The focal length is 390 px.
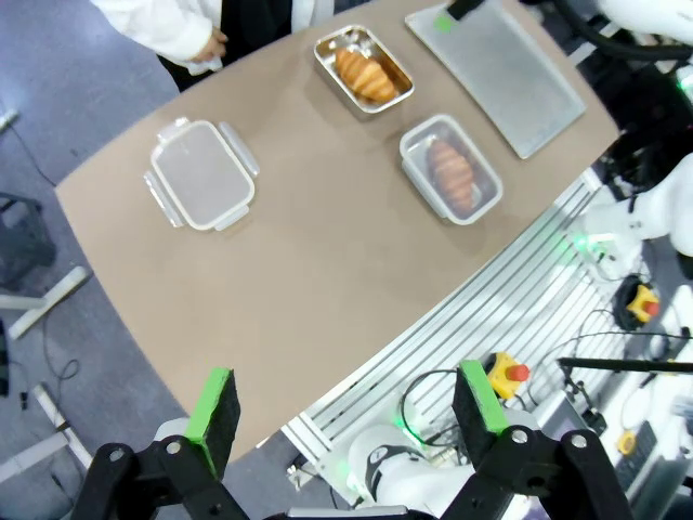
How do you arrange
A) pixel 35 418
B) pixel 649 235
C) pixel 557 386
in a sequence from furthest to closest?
pixel 35 418
pixel 557 386
pixel 649 235

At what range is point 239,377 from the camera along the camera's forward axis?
0.614 m

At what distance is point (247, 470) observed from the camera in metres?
1.377

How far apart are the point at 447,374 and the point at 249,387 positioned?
431mm

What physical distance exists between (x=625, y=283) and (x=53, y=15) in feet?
9.802

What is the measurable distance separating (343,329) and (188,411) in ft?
0.984

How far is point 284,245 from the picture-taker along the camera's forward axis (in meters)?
0.652

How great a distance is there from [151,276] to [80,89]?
62.47 inches

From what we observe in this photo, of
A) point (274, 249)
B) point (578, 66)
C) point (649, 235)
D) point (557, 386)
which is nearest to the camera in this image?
point (274, 249)

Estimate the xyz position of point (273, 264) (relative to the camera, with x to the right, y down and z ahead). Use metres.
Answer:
(-0.121, -0.002, 0.645)

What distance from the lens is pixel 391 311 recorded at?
0.667 m

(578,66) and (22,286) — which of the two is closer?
(22,286)

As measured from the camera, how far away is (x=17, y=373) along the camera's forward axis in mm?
1263

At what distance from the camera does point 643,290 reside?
878mm

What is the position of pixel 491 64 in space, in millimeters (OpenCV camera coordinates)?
(334, -464, 782)

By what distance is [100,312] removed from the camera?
4.525 ft

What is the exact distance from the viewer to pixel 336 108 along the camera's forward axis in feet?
2.294

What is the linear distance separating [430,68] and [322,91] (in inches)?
9.69

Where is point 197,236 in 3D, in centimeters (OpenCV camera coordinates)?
(-25.1, -4.9, 63.0)

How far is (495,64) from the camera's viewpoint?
784 millimetres

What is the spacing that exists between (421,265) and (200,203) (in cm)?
40.0

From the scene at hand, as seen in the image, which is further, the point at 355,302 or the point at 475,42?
the point at 475,42

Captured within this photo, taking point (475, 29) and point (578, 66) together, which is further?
point (578, 66)
